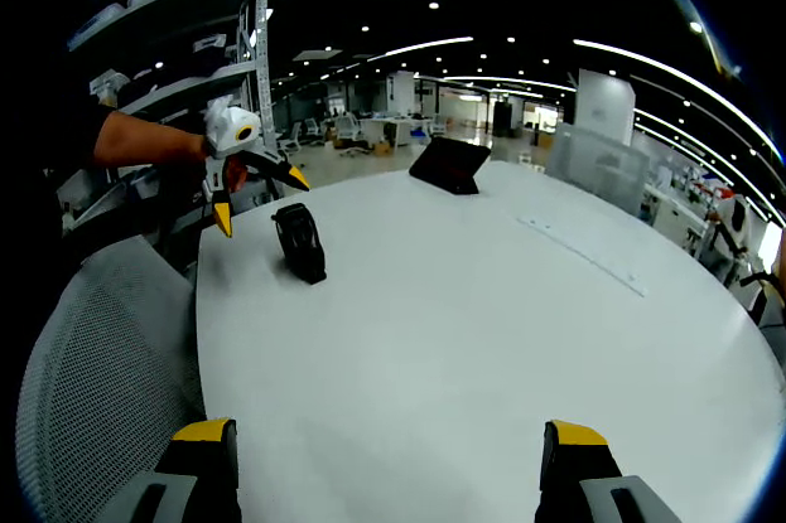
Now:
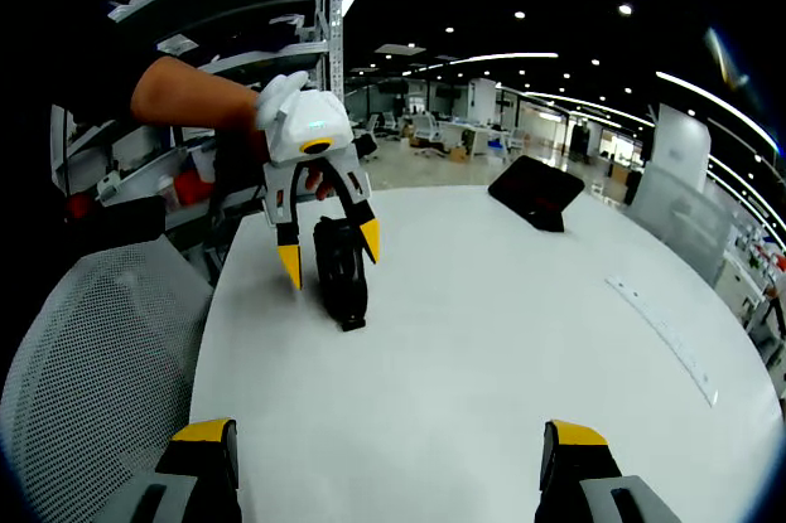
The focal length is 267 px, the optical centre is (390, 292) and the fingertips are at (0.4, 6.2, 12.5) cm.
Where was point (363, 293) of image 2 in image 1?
[321, 255]
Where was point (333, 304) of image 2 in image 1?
[298, 268]
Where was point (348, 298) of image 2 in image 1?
[310, 259]
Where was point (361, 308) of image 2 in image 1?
[321, 265]
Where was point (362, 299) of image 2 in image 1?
[321, 259]
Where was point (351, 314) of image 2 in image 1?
[313, 270]
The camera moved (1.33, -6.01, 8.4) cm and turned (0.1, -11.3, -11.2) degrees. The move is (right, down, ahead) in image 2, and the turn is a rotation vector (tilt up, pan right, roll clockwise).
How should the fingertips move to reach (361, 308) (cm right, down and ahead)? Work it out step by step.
In image 1: (321, 265)
Lens distortion: small
Corrected for the turn = (321, 265) rotated by (-0.1, 11.3, 11.2) degrees = (381, 259)
Parallax in y = 259 - 308 = -49 px
Pixels from centre = 259 - 292 = -33 px
Depth = (focal length · move down - pixels from centre · move ahead) / parallax = (267 · (-6.01) - (-33) · 8.4) / (-49) = (-1604.67 - (-277.2)) / (-49) = -1327.47 / (-49) = 27.1 cm
Right of the camera = (x - centre x) · depth / focal length = (361 - 390) · 27.1 / 267 = -2.9 cm
Down from the camera = (y - centre y) · depth / focal length = (308 - 292) · 27.1 / 267 = 1.6 cm
Offset = (right, down, depth) - fingertips = (-2.9, 1.6, 27.1) - (0.4, 6.2, 12.5) = (-3.3, -4.6, 14.6) cm
Would the fingertips close on that exact spot? no
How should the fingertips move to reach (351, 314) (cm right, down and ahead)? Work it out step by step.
In image 1: (313, 270)
Lens distortion: small
Corrected for the turn = (313, 270) rotated by (-0.1, 11.3, 11.2) degrees = (373, 262)
Parallax in y = 262 - 314 = -52 px
Pixels from centre = 262 - 292 = -30 px
Depth = (focal length · move down - pixels from centre · move ahead) / parallax = (267 · (-6.01) - (-30) · 8.4) / (-52) = (-1604.67 - (-252)) / (-52) = -1352.67 / (-52) = 26.0 cm
Right of the camera = (x - centre x) · depth / focal length = (351 - 390) · 26.0 / 267 = -3.8 cm
Down from the camera = (y - centre y) · depth / focal length = (314 - 292) · 26.0 / 267 = 2.1 cm
Offset = (right, down, depth) - fingertips = (-3.8, 2.1, 26.0) - (0.4, 6.2, 12.5) = (-4.2, -4.1, 13.5) cm
Would the fingertips close on that exact spot? no
